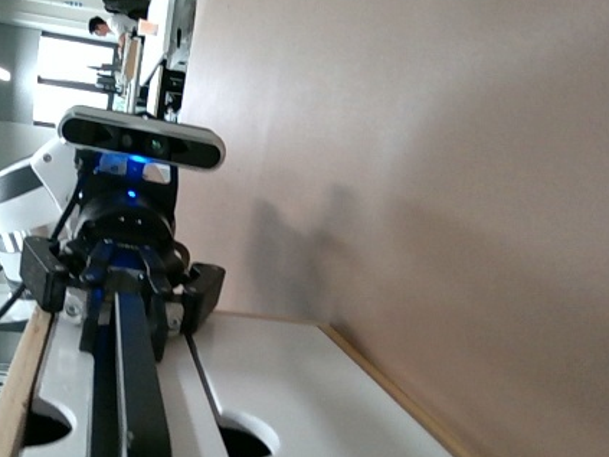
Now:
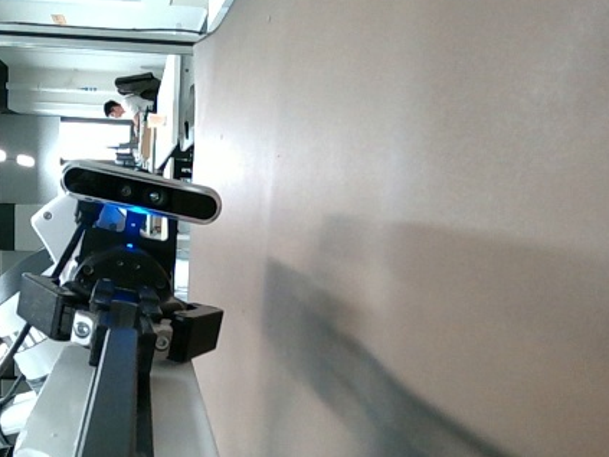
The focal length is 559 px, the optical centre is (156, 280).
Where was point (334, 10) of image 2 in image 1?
out of view
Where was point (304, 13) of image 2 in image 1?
out of view
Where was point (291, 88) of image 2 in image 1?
out of view
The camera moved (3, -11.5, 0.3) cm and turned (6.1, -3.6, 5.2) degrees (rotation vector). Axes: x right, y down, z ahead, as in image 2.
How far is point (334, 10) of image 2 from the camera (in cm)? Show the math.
Match in image 1: out of view, so can't triangulate
Estimated depth ≈ 41.8 cm
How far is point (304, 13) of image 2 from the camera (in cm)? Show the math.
Match in image 1: out of view, so can't triangulate
Estimated depth ≈ 49.2 cm
